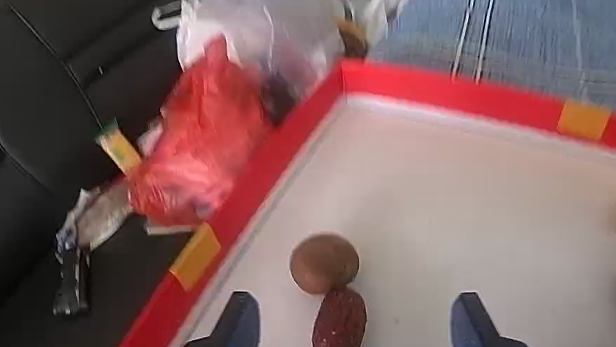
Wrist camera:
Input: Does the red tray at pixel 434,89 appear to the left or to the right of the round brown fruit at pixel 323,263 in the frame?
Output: Right
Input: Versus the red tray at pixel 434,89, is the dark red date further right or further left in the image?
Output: Left
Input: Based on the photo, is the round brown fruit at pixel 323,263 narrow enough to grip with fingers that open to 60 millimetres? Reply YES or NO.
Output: YES
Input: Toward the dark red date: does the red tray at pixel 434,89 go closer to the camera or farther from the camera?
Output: Closer
